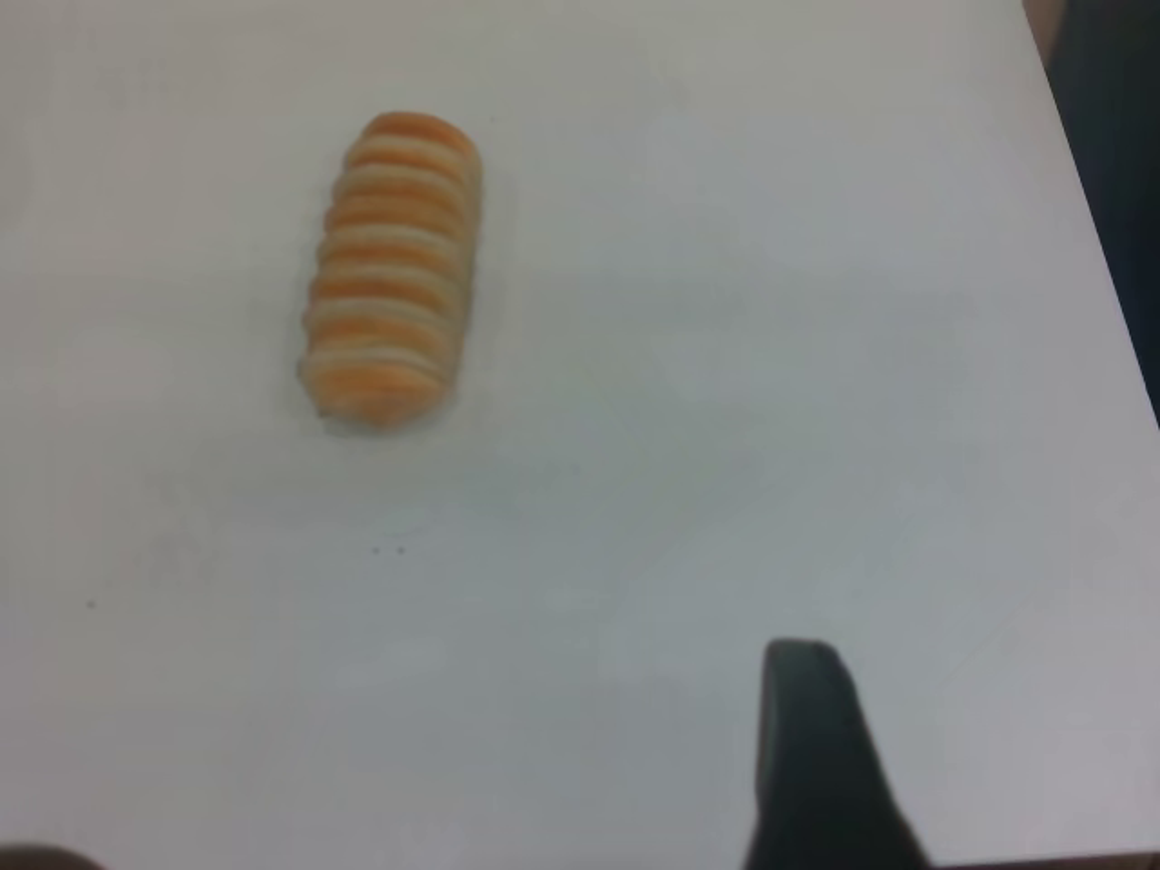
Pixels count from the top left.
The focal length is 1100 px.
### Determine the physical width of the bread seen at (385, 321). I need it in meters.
approx. 0.06 m

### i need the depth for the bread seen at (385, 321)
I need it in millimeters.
approx. 437 mm

